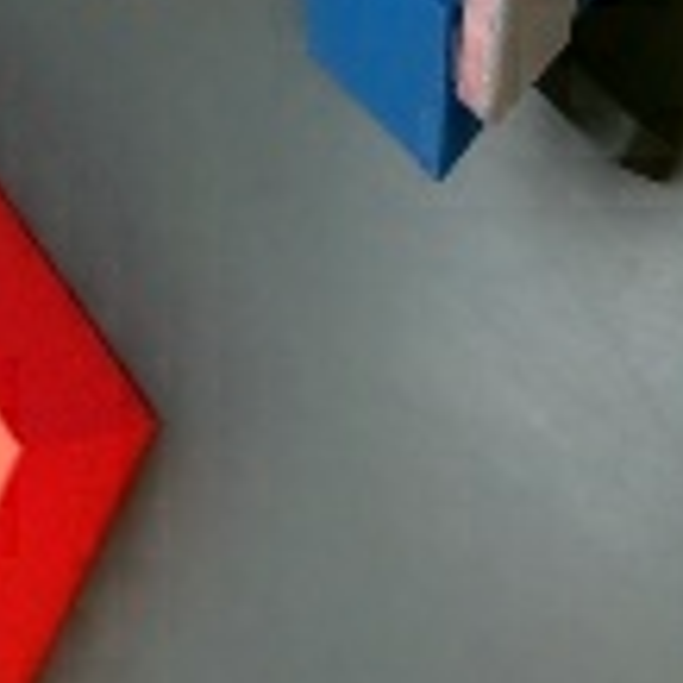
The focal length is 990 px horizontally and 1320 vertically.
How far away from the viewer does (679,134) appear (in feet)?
0.679

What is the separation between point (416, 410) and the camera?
0.241m

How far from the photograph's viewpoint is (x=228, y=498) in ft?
0.877

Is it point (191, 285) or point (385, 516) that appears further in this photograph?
point (191, 285)

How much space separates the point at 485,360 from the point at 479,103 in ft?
0.321

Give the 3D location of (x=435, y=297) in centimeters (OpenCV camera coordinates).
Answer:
(2.3, -0.8, 23.8)

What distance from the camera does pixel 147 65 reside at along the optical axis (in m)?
0.277

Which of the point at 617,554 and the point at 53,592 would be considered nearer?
the point at 617,554

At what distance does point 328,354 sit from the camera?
9.93 inches

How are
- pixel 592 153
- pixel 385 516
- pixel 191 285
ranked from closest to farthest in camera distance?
pixel 592 153
pixel 385 516
pixel 191 285

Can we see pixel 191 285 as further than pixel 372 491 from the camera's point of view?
Yes

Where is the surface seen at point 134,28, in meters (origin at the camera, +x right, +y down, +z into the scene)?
(-0.060, -0.068, 0.279)

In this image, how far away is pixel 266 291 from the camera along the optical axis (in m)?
0.260

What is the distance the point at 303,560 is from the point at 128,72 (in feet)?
0.377

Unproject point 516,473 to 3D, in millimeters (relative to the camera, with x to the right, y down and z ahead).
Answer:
(40, 22, 230)

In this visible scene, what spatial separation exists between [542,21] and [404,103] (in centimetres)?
2.8

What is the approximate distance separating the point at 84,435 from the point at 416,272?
3.46 inches

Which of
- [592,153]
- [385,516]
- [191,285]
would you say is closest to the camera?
[592,153]

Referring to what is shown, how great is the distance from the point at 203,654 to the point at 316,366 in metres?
0.067

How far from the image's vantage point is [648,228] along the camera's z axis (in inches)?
8.42

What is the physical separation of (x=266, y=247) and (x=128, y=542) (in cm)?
7.6

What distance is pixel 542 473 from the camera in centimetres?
22.7

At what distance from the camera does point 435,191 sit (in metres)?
0.237
